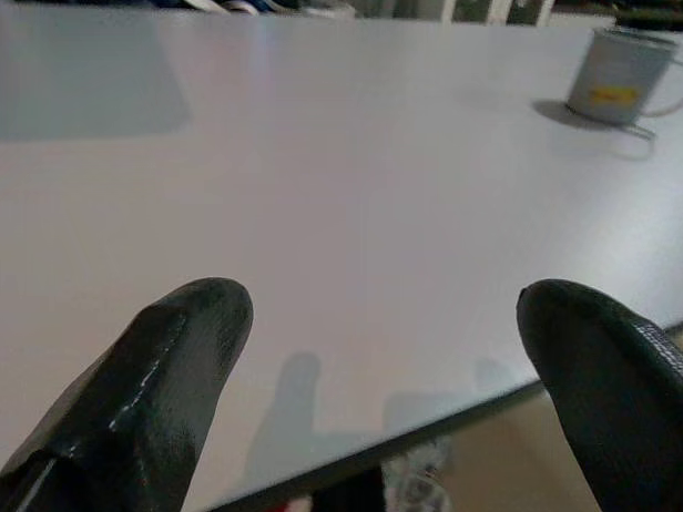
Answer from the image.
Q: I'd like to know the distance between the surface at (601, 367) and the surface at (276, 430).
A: 106mm
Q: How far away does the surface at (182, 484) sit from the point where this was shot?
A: 73mm
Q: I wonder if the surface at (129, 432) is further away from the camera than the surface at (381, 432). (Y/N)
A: N
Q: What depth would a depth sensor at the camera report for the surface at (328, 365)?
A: 173mm
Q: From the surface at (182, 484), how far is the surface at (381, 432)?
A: 94mm
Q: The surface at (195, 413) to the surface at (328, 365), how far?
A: 99mm
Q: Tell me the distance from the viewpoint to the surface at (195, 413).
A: 77mm
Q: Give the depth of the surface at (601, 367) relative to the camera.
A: 75mm
